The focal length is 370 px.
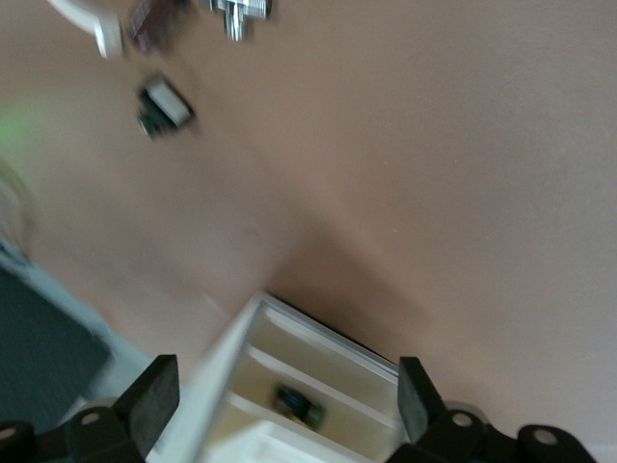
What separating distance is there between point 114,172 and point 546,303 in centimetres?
55.1

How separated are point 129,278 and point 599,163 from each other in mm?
661

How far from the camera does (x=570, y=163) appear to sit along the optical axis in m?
0.317

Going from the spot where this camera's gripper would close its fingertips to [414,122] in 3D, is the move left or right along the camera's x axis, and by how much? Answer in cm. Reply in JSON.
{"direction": "right", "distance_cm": 10.2}

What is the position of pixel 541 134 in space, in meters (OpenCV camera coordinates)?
(0.192, -0.084, 0.309)

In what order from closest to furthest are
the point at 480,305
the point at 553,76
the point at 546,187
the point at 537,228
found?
the point at 553,76 < the point at 546,187 < the point at 537,228 < the point at 480,305

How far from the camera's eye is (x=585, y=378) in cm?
48.3

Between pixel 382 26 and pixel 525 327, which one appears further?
pixel 525 327

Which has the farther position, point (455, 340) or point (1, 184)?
point (1, 184)

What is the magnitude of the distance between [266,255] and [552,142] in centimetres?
34.2

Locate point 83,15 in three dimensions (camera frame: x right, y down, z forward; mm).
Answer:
(-205, -197, 332)

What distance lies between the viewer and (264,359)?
49.8cm

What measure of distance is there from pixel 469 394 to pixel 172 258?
1.660 feet

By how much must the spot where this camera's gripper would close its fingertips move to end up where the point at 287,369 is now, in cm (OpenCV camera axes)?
(-2.2, 11.9, 34.0)

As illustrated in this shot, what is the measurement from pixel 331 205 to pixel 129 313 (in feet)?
1.704

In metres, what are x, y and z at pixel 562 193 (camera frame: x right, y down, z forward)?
(0.227, -0.038, 0.335)

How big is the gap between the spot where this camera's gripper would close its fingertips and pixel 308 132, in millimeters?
262

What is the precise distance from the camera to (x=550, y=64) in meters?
0.276

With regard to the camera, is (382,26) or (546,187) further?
(546,187)

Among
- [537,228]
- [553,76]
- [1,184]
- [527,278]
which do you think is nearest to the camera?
[553,76]

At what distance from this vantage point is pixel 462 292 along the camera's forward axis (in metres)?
0.448

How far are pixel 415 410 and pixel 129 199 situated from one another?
1.604 ft

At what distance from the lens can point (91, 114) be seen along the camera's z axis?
1.414ft

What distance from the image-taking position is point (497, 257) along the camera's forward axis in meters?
0.400

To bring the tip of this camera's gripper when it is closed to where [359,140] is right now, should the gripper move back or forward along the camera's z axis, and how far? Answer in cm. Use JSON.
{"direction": "forward", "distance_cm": 19.4}

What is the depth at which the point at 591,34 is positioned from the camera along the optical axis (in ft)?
0.848

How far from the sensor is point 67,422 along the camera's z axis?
107 millimetres
